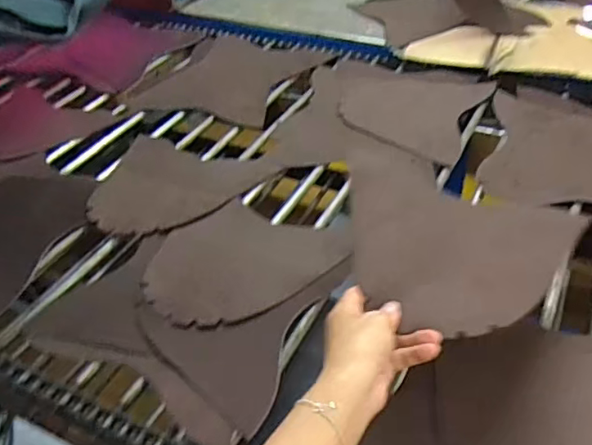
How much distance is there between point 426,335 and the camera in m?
0.47

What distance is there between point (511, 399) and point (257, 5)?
1.01 metres

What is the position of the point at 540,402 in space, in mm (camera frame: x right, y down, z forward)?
(227, 167, 540)

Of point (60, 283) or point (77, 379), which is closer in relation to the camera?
point (77, 379)

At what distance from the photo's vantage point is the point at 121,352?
60.0 cm

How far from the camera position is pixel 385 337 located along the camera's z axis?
436 millimetres

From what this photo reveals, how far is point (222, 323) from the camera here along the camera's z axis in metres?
0.62

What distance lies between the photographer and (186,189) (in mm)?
825

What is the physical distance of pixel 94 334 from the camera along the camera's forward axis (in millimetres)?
623

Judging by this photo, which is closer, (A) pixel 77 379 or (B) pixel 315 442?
(B) pixel 315 442

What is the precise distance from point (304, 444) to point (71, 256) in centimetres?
46.3

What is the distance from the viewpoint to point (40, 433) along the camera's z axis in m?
0.51

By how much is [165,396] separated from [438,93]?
667 millimetres

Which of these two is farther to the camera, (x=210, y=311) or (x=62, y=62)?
(x=62, y=62)

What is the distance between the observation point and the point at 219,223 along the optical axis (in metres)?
0.74

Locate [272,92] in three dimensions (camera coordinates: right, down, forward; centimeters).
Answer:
(-4.0, -22.4, 100.4)

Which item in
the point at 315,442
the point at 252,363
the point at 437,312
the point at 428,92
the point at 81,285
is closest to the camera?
the point at 315,442

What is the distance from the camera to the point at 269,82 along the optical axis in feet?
3.42

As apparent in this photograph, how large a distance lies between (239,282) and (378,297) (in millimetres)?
209

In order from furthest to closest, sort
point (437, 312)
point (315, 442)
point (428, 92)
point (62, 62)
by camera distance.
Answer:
point (62, 62) > point (428, 92) > point (437, 312) > point (315, 442)

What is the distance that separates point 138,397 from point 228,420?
0.316 feet

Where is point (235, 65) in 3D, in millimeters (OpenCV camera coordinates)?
(-114, -298, 1103)

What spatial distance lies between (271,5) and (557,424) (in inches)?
40.42
